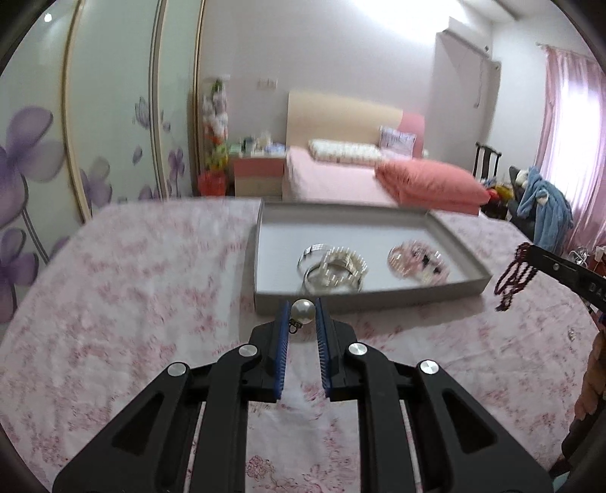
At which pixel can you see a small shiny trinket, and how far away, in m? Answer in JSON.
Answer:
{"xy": [303, 311], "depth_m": 0.122}

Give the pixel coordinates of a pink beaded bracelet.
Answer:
(416,261)

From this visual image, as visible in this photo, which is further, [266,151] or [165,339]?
[266,151]

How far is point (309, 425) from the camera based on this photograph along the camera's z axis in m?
0.141

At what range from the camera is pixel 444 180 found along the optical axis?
1.178 m

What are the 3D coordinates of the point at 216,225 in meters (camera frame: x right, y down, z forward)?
(-0.141, -0.034, 0.364)

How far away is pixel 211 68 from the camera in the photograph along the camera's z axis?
158.4cm

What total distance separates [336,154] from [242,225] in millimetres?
1617

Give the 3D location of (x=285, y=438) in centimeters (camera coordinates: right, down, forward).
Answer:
(-1.2, 14.3, 13.1)

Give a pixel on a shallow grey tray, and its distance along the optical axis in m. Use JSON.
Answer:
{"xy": [378, 294], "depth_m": 0.226}

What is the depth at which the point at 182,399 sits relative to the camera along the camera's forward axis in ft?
0.165

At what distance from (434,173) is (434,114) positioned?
1543 mm

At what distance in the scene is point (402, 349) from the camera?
0.204 metres

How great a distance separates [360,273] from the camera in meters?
0.274

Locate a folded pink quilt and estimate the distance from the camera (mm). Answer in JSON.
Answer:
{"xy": [432, 182], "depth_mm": 1170}

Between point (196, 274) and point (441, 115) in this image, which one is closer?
point (196, 274)

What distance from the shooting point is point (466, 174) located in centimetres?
124.2

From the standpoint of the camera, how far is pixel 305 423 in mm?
142

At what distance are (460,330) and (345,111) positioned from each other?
2.237m

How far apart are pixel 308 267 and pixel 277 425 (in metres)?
0.194

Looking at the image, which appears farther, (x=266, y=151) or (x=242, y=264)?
(x=266, y=151)
